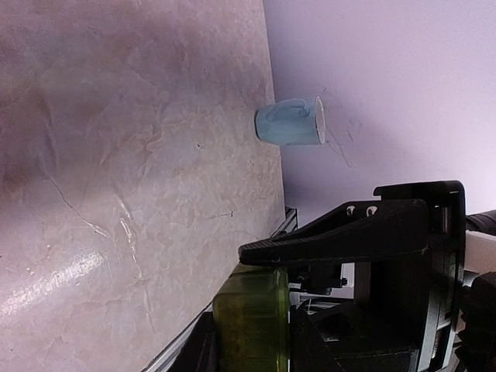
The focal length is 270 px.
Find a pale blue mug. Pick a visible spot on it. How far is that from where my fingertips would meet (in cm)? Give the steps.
Where the fingertips would meet: pixel (252, 321), depth ≈ 9.4 cm
Pale blue mug: pixel (290, 122), depth ≈ 42.7 cm
Forward = object depth − fingertip depth = 42.7 − 9.4 = 33.3 cm
Right of the fingertips ≈ 6.5 cm
Down from the fingertips ≈ -15.4 cm
Distance = √(forward² + right² + down²) = √(33.3² + 6.5² + (-15.4)²) = 37.3 cm
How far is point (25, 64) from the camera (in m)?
0.13
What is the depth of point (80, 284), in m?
0.17
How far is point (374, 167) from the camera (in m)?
0.59
